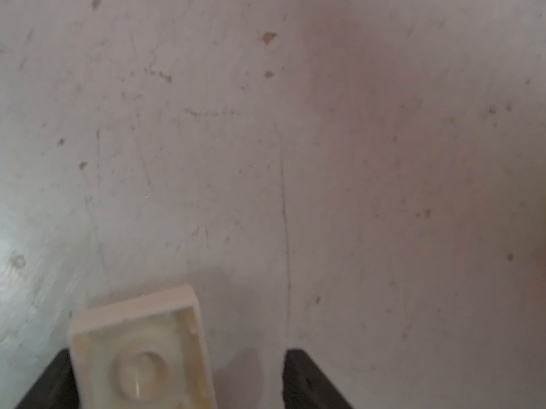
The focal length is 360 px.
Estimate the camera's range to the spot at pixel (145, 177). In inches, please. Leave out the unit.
3.7
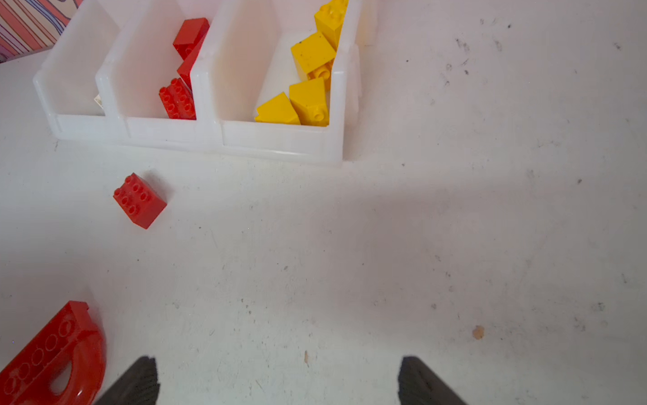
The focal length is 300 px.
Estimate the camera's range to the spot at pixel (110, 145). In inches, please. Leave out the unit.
13.8
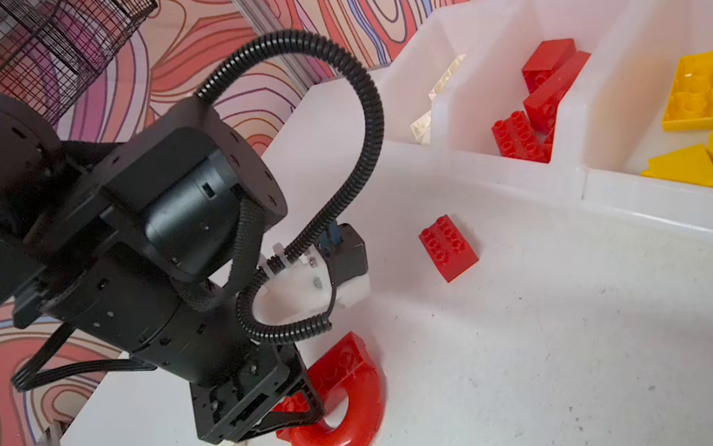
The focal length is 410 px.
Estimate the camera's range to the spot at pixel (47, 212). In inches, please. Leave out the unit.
7.3
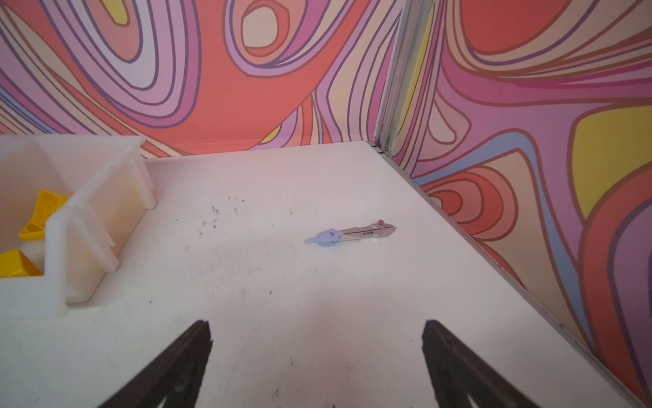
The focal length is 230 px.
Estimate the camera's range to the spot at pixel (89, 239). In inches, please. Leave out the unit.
7.5
